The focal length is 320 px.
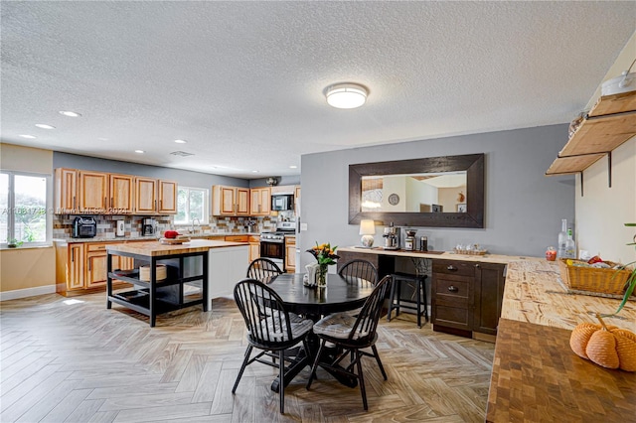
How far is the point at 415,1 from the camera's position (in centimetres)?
153

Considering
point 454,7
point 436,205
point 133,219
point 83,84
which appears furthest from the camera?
point 133,219

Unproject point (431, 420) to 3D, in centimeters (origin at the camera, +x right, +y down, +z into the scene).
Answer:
(73, 134, 202)

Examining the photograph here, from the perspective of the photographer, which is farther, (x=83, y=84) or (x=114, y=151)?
(x=114, y=151)

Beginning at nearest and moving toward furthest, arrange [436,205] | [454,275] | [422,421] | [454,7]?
1. [454,7]
2. [422,421]
3. [454,275]
4. [436,205]

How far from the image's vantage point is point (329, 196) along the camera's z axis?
4977 mm

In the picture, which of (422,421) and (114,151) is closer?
(422,421)

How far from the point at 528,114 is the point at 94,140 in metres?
5.35

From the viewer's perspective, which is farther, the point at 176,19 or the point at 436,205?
the point at 436,205

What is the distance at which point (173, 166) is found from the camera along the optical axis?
6629mm

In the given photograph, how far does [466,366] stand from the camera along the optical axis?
2764mm

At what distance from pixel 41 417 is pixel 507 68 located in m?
3.84

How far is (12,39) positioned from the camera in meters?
1.89

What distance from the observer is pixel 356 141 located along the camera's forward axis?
173 inches

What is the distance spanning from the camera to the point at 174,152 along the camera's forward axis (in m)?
5.18

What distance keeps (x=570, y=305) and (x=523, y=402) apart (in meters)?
1.06

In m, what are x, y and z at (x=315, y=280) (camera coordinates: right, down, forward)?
(-0.02, 0.58, 2.65)

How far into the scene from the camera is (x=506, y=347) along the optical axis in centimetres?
108

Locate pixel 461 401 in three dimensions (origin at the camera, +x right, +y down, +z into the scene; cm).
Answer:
(101, 134, 223)

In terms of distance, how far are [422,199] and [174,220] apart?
210 inches

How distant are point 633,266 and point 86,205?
21.5 ft

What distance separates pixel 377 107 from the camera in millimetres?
3016

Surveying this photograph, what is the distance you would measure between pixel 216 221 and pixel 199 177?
1174 millimetres
